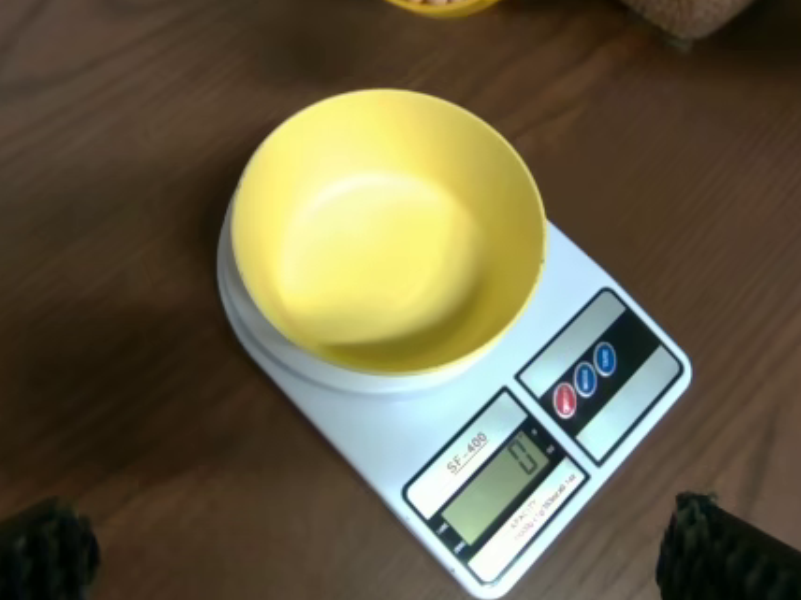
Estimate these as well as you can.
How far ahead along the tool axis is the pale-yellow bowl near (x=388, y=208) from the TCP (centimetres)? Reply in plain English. Roughly 20.7 centimeters ahead of the tips.
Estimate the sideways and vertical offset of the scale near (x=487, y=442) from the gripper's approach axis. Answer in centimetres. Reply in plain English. Aligning the claw with the scale near (x=487, y=442) in gripper coordinates takes 4.6 centimeters to the right and 9.3 centimeters down.
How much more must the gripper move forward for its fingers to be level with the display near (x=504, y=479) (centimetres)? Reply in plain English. 13.8 centimeters.
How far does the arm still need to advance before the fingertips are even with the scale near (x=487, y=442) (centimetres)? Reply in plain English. The scale near (x=487, y=442): 14.8 centimeters.
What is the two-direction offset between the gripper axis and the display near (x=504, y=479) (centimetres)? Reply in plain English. Shift 5.3 centimeters to the right and 10.5 centimeters down.
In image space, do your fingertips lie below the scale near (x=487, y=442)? Yes.
